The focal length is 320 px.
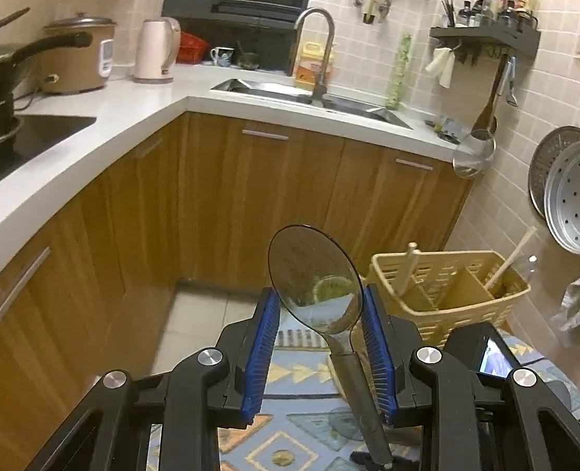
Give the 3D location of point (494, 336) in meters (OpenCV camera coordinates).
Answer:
(0.145, 0.075, 0.190)

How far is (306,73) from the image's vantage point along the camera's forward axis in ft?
4.227

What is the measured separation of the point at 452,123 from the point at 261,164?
0.719m

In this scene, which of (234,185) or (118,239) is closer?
(118,239)

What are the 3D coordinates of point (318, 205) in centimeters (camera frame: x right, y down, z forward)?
(9.8, -10.2, 110.2)

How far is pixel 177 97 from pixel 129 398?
0.921 meters

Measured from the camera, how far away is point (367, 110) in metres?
1.252

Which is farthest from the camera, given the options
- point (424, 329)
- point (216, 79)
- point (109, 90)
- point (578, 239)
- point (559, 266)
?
point (216, 79)

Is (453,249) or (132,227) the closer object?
(132,227)

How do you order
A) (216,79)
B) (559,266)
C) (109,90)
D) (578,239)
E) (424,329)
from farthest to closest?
(216,79), (109,90), (559,266), (578,239), (424,329)

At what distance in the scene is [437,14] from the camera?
3.403ft

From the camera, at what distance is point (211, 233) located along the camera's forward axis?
3.832 feet

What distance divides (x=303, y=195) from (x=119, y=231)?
0.619 meters

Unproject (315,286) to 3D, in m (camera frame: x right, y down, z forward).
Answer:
(0.010, 0.020, 0.124)

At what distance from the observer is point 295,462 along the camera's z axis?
233 mm

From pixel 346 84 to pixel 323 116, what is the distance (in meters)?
0.603

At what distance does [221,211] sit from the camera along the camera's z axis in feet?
3.663

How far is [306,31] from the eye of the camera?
123.5 centimetres

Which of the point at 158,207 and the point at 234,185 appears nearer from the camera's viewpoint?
the point at 158,207

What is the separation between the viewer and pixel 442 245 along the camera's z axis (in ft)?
3.945

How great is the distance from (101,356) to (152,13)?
4.557 feet

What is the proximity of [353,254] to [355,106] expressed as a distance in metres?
0.620

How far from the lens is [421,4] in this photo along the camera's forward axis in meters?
1.128
